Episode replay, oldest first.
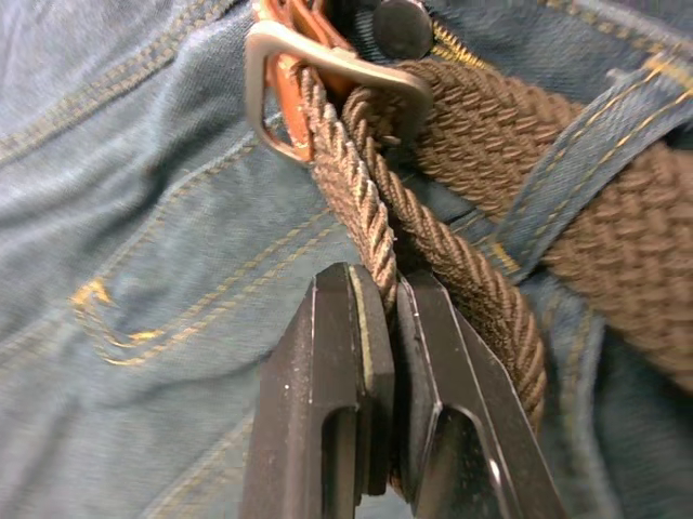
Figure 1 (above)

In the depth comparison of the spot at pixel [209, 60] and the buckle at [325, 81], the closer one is the buckle at [325, 81].
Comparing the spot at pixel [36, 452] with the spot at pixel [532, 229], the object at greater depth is the spot at pixel [36, 452].
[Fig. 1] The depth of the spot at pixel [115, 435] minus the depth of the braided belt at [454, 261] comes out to 5.7 centimeters.
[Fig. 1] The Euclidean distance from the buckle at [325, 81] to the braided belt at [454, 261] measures 4.5 centimeters.
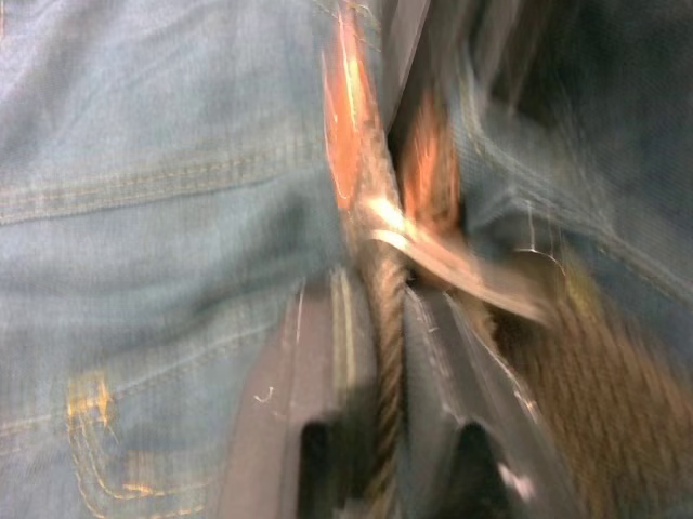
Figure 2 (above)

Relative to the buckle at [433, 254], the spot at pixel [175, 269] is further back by 5.5 centimeters.
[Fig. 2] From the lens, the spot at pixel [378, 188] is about 8.8 centimeters away.
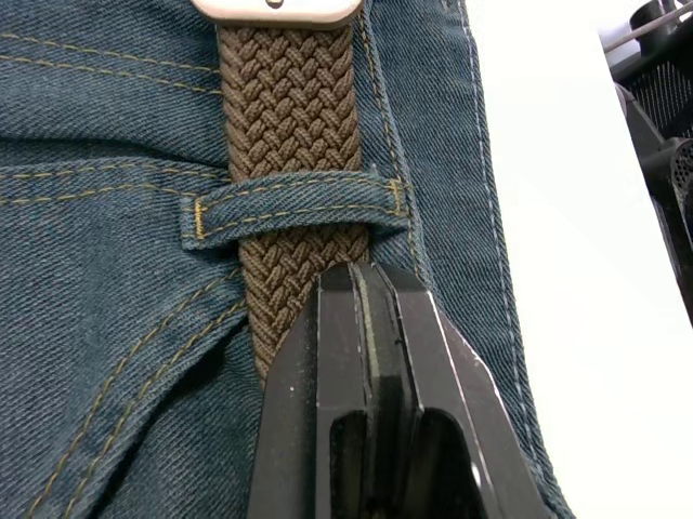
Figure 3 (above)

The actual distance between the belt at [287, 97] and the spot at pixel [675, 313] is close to 13.4 centimeters.
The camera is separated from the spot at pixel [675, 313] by 13.3 centimeters.
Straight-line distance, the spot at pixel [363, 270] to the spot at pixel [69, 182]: 6.7 centimeters.
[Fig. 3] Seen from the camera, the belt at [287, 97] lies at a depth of 9.4 centimeters.
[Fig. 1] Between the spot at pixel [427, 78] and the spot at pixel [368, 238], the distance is 3.9 centimeters.
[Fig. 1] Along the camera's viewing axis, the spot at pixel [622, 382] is 8.7 centimeters out.
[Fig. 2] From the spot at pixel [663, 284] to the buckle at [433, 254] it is 5.8 centimeters.
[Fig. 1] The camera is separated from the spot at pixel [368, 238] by 8.3 centimeters.
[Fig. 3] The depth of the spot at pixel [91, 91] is 9.7 centimeters.
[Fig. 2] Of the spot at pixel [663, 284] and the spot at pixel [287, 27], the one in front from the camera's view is the spot at pixel [663, 284].
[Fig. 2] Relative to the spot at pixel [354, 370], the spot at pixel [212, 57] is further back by 11.2 centimeters.
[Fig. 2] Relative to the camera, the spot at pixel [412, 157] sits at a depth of 9.1 centimeters.
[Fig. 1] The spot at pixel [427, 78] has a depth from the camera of 9.3 centimeters.
